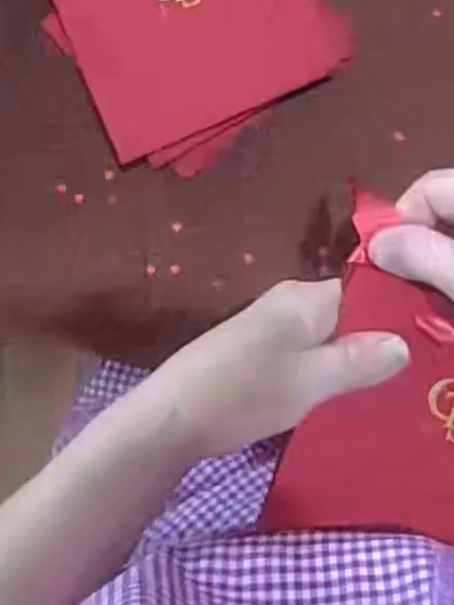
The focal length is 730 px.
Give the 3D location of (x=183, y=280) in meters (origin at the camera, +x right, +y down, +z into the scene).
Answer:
(-0.025, -0.015, 0.437)

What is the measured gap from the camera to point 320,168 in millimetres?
428

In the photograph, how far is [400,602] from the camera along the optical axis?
1.006 ft

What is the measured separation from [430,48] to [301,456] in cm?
25.5

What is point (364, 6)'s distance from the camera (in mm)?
426

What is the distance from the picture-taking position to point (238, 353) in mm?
324

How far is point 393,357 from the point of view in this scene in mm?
327

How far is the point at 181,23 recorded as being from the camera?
1.397ft

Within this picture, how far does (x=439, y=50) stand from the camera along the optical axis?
0.429m

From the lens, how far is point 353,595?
1.041ft

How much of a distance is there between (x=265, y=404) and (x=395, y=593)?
90mm

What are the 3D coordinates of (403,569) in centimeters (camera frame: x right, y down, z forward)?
(7.3, 10.7, 31.6)

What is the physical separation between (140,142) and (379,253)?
6.87 inches

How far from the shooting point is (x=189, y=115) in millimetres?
429

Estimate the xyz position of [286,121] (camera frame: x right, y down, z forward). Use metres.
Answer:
(0.036, -0.109, 0.427)
